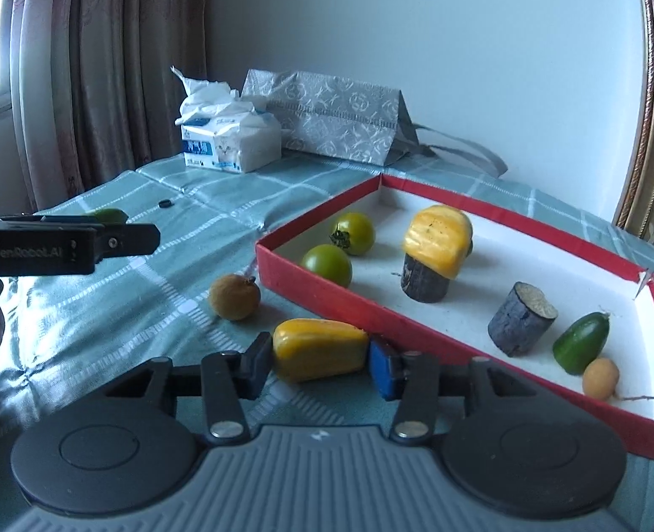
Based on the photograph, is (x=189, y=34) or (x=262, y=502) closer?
(x=262, y=502)

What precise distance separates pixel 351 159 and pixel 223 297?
321 mm

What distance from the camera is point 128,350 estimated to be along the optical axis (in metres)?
0.16

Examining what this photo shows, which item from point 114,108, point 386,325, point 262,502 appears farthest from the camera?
point 114,108

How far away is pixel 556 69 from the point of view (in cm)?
40.3

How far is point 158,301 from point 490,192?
0.42m

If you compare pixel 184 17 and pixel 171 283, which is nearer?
pixel 171 283

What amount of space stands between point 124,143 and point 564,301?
3.259ft

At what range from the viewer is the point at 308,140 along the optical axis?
0.46 meters

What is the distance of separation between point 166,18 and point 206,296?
961 mm

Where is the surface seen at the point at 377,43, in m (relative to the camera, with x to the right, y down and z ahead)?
(0.123, -0.522, 0.600)

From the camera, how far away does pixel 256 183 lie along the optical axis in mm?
379

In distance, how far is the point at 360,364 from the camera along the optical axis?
14.7 cm

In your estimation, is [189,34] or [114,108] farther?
[189,34]

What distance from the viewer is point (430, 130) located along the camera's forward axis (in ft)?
1.51

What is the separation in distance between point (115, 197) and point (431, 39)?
678mm

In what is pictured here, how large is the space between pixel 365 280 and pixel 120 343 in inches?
6.81

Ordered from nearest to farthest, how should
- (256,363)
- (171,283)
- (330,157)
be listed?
(256,363) → (171,283) → (330,157)

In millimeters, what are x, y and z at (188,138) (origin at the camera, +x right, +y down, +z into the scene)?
(-208, -192, 416)

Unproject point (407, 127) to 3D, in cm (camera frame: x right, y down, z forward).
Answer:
(12.7, -21.6, 44.9)

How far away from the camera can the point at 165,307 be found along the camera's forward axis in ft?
0.64

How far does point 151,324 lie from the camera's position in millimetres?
180

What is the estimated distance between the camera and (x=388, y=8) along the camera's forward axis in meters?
0.54
